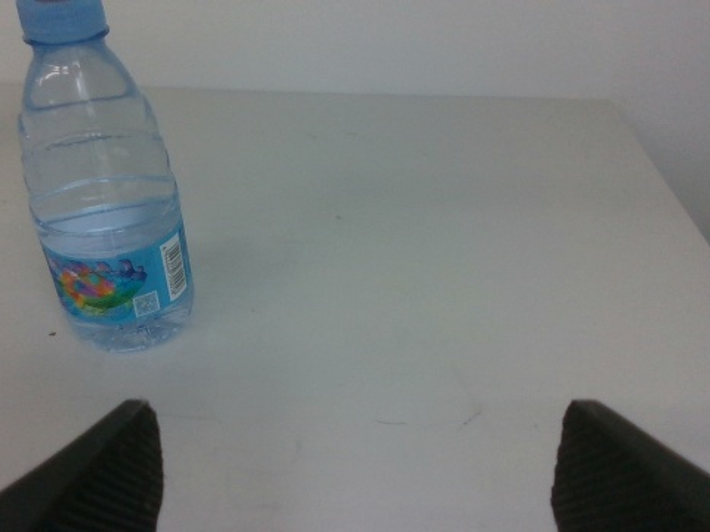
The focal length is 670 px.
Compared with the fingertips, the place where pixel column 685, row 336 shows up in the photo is higher.
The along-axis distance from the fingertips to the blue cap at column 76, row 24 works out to 6.5 inches.
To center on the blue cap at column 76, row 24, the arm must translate left.
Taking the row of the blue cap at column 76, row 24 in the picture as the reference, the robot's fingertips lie below it.
